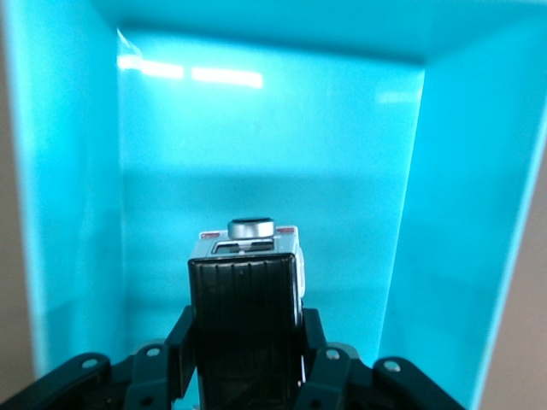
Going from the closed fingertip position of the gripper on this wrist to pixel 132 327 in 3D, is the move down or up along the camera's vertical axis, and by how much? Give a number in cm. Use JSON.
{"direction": "down", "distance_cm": 3.3}

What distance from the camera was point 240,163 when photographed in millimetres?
242

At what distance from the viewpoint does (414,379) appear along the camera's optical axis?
10.1 centimetres

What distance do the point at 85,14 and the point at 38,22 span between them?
4.1cm

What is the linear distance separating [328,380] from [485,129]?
17.5cm

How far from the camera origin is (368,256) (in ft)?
0.911

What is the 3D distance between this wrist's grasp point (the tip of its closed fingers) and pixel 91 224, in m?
0.108

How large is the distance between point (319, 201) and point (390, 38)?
12.1 cm

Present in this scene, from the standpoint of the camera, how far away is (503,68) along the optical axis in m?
0.184

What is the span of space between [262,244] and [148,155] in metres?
0.126

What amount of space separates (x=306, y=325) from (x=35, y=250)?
0.119 m

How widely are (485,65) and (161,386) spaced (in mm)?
232

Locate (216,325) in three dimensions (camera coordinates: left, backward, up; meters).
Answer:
(0.024, -0.136, -0.049)

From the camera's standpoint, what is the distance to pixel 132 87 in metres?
0.215

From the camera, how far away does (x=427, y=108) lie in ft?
0.807

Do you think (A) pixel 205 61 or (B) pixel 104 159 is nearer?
(B) pixel 104 159

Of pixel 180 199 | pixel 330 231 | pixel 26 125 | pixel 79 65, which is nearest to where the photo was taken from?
pixel 26 125

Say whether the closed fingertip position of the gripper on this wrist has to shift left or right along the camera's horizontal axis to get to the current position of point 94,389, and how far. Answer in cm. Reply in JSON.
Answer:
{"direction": "left", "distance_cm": 4.5}

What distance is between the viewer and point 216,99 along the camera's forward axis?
22.9cm

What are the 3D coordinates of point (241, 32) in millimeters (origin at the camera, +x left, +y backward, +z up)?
(22, -213, 113)

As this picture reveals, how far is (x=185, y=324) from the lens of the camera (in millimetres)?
139

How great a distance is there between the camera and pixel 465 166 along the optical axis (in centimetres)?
20.9

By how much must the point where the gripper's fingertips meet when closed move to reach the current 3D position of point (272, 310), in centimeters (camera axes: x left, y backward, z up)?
(-0.9, 2.8, 1.7)

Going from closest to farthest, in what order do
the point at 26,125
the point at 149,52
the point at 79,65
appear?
the point at 26,125 → the point at 79,65 → the point at 149,52

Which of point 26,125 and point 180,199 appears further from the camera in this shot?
point 180,199

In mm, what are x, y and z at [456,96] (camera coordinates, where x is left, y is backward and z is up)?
(-120, -218, 73)

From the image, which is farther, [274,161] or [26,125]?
[274,161]
